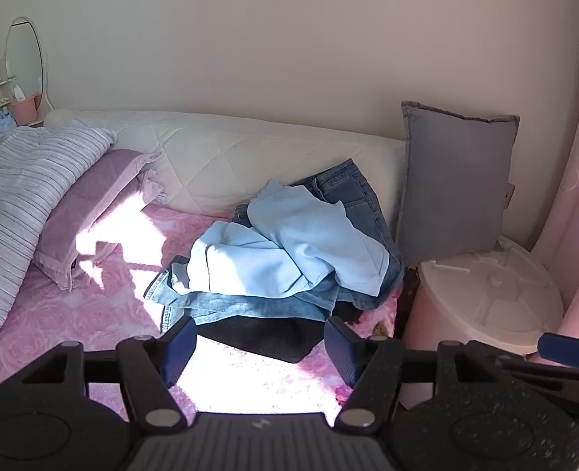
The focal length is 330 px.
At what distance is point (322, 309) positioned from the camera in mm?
631

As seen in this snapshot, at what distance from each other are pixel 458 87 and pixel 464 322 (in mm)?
639

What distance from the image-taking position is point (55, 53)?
1.043m

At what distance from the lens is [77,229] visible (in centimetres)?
70.8

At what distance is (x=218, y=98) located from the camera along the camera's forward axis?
1.018 meters

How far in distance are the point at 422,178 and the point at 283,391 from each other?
0.569 m

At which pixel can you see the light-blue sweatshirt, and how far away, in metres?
(289, 243), 0.648 metres

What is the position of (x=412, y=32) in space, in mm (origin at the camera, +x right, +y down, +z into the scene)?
(352, -564, 769)

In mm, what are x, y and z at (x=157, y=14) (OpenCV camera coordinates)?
(-429, -763, 901)

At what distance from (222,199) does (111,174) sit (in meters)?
0.331

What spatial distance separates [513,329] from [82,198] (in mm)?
1140

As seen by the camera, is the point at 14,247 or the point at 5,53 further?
the point at 5,53

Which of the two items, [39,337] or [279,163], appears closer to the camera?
[39,337]

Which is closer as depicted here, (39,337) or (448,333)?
(39,337)

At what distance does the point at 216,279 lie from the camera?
2.177 feet

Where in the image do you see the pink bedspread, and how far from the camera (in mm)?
(57,314), 643 mm

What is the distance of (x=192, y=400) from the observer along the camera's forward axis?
1.703 feet

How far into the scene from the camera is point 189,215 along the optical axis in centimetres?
99.0

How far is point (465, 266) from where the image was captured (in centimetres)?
84.8
